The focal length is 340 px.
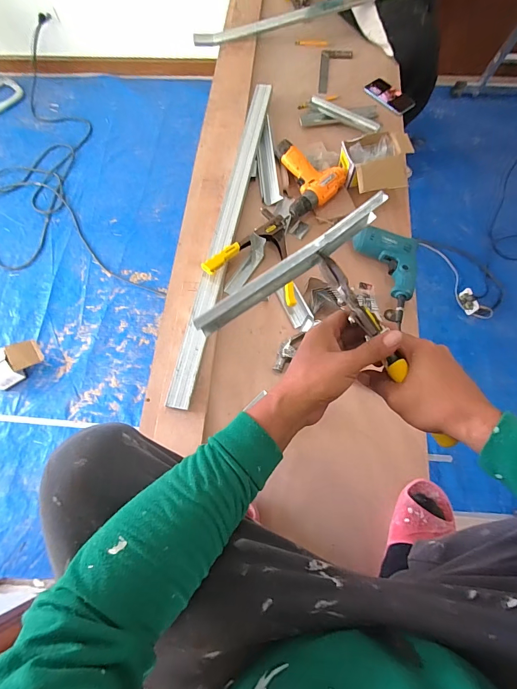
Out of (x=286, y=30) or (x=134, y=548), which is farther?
(x=286, y=30)

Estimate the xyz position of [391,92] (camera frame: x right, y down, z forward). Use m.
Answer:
(0.418, -0.793, 1.081)

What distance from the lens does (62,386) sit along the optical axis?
1.534 m

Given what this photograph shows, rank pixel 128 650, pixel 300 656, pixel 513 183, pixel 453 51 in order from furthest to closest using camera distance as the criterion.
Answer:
pixel 453 51
pixel 513 183
pixel 300 656
pixel 128 650

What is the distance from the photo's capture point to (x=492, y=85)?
204.4 cm

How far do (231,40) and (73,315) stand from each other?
1284mm

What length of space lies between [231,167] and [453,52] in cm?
201.5

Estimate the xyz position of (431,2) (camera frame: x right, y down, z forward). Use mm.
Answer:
(599, -1182, 1186)

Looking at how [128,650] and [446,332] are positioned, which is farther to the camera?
[446,332]

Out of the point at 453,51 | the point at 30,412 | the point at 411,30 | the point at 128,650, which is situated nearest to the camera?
the point at 128,650

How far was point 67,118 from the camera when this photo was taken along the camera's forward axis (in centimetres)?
208.5

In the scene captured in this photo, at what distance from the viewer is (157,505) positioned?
0.286 m

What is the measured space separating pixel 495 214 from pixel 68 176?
226.8cm

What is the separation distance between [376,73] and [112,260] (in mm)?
1354

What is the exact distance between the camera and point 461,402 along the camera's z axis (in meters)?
0.315

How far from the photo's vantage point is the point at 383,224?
923 millimetres

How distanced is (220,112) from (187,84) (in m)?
1.409

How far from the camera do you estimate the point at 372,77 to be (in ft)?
3.629

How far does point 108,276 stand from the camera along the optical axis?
1.708m

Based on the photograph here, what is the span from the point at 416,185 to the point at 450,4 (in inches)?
40.35

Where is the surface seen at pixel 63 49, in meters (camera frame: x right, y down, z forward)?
(-1.170, -1.766, 2.057)

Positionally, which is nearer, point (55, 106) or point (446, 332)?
point (446, 332)

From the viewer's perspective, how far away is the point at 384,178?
89.1 centimetres
